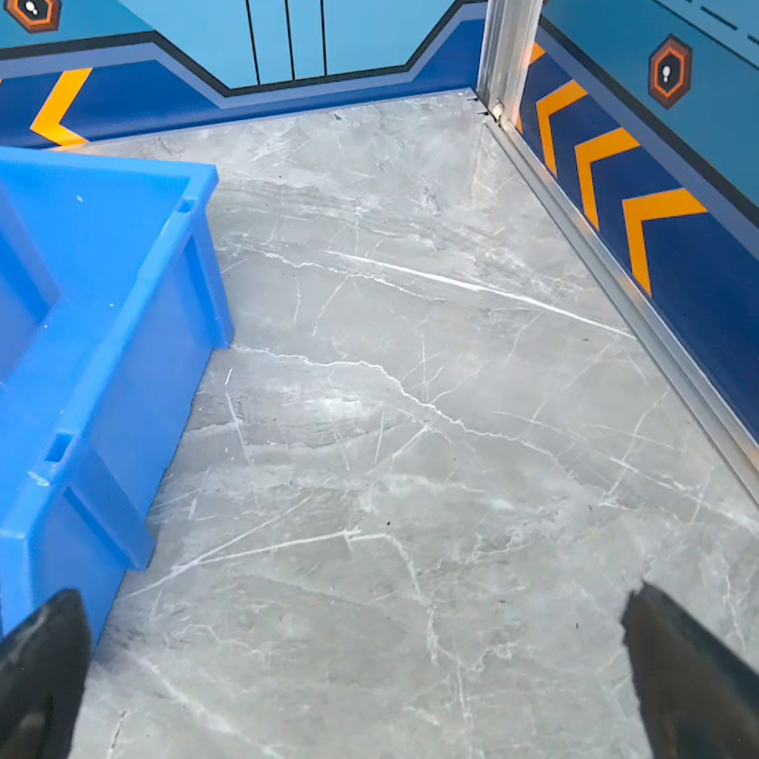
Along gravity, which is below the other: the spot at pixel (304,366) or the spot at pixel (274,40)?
The spot at pixel (304,366)

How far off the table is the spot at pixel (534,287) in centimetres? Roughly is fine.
0 cm

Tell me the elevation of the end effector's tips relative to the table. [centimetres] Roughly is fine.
19 cm

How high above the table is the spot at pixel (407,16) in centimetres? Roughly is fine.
6 cm

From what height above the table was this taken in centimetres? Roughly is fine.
30 cm

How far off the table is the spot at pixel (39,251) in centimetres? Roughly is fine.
5 cm

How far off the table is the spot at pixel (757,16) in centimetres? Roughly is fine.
16 cm

